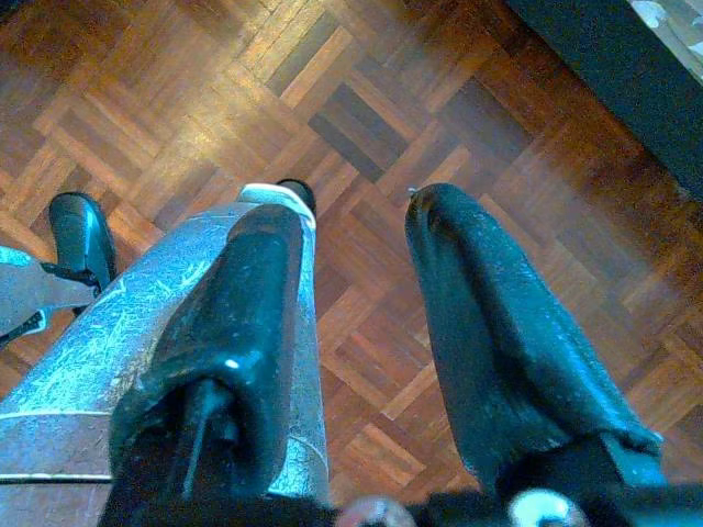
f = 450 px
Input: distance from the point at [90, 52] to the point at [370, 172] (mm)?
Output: 409
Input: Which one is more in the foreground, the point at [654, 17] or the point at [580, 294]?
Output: point at [654, 17]
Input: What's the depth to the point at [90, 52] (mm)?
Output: 587
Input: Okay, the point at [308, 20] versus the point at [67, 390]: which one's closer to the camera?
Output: point at [67, 390]
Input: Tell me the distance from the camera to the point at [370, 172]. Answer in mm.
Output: 630
